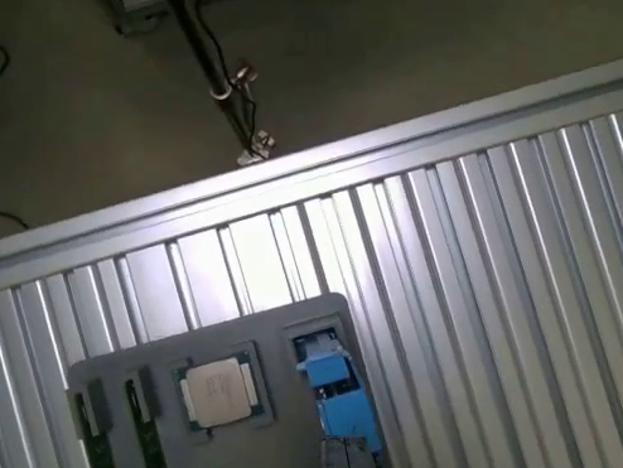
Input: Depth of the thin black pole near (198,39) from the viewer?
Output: 41.4 cm
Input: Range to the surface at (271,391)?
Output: 33.9 cm
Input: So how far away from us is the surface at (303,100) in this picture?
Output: 124.3 cm
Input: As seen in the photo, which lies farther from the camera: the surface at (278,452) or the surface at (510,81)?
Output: the surface at (510,81)
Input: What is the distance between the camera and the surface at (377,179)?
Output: 37.1 cm
